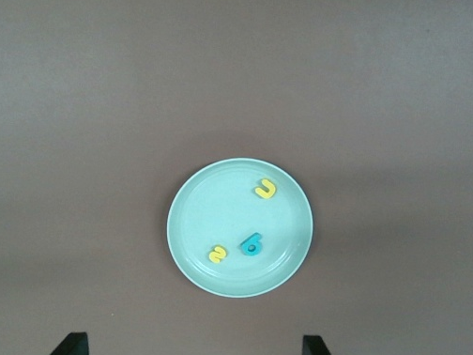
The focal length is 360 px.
> Is the pointing axis of your fingers within 1.8 in of the pale mint-green plate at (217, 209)? Answer yes or no.
Yes
> What's the remaining forward stroke to the pale mint-green plate in inches?
13.6 in
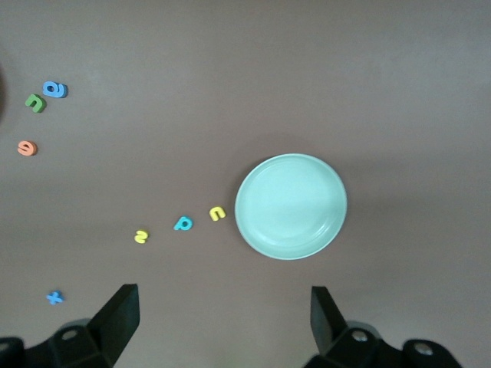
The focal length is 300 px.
> What's the remaining forward stroke to the blue plate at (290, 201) in inches?
15.1 in
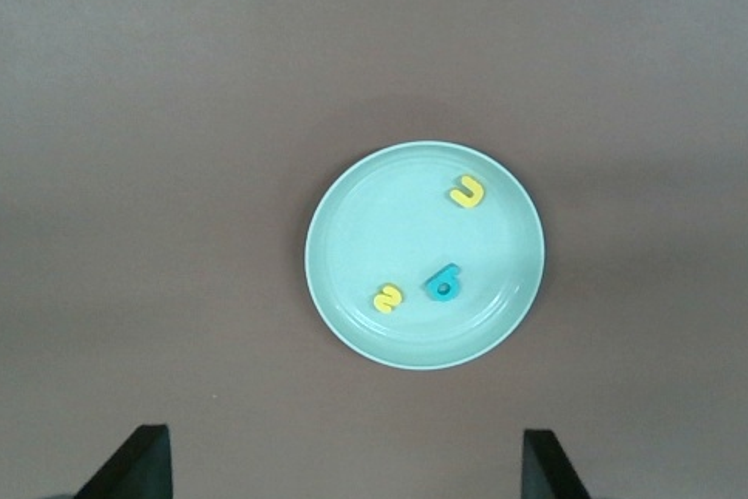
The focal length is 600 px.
> What's the remaining forward stroke to the pale mint-green plate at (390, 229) in inches?
13.7 in
